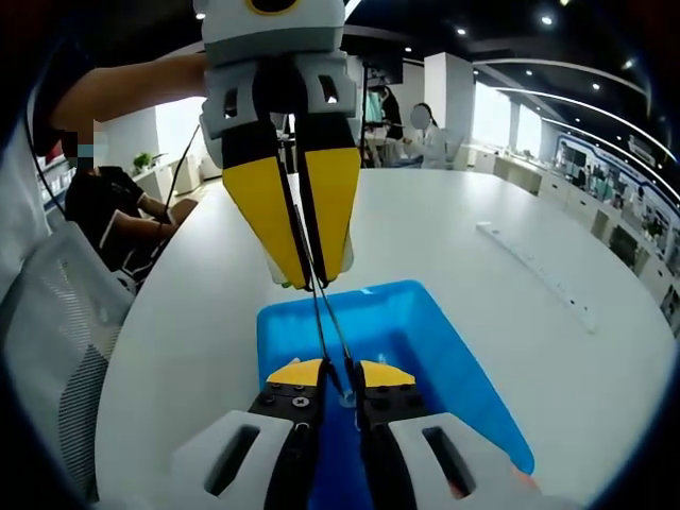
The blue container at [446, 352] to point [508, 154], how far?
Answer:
337.5 cm
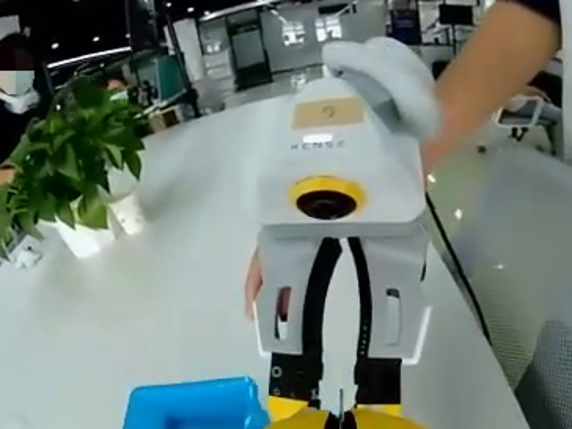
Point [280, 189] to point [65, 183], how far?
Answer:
55.2 cm
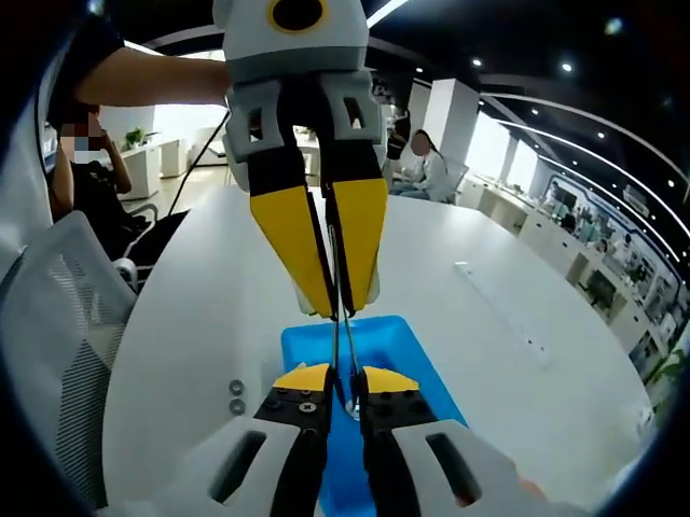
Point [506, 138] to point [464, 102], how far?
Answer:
173.6 cm
